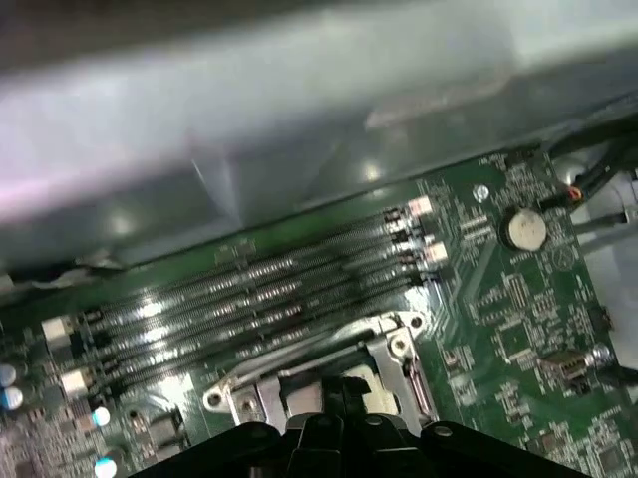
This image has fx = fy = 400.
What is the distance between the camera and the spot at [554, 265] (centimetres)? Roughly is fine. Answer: roughly 20 cm
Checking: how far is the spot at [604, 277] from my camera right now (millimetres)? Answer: roughly 215 mm
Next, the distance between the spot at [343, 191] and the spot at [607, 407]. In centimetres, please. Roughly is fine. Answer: roughly 17 cm
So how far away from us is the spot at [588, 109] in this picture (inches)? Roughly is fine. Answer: roughly 6 in
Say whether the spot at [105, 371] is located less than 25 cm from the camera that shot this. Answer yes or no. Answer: yes
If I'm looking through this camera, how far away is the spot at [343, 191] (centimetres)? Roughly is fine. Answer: roughly 16 cm
